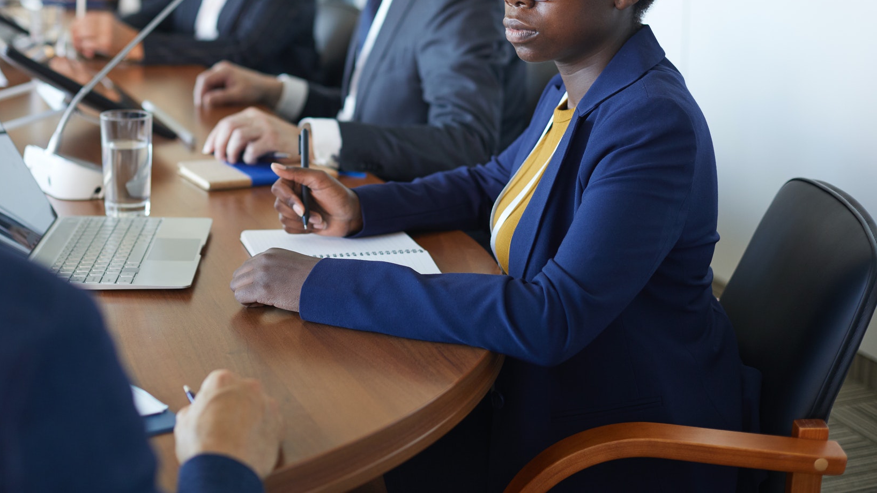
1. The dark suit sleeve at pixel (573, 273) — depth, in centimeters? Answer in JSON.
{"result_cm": 134.3}
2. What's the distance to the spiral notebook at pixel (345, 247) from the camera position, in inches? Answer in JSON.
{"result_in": 61.8}
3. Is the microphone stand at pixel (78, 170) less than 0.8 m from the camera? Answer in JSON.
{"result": false}
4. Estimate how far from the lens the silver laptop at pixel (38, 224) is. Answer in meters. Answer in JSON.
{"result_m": 1.543}
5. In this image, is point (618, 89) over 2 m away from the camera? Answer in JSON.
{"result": false}
